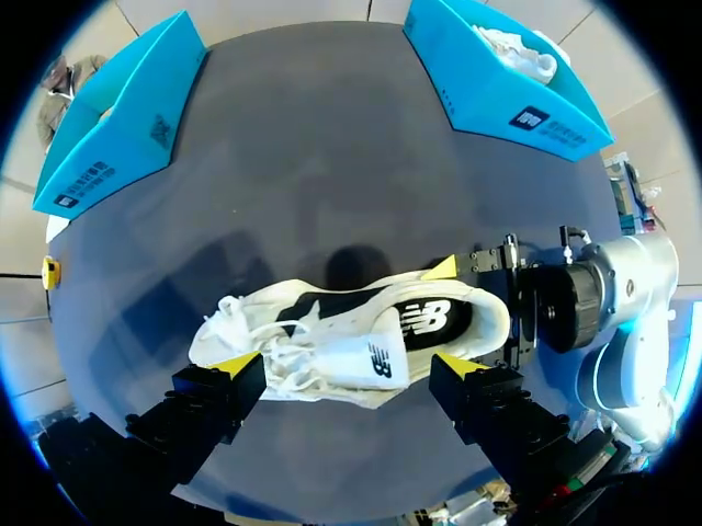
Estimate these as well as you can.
Q: what depth is the shoe at (352, 329) at
A: about 14.0 centimeters
Q: What's the z-distance of point (221, 324) from the camera?
A: about 16.9 centimeters
Q: Figure out whether point (383, 182) or point (415, 332) is nearer the camera.
A: point (415, 332)
Q: For this image, is point (527, 273) less than 30 centimeters away from the camera? Answer yes or no.
A: yes
Q: For this image, determine the depth of point (189, 143).
A: about 23.6 centimeters
Q: What's the spatial distance between point (472, 119) and the shoe at (352, 329)?
A: about 30.5 centimeters
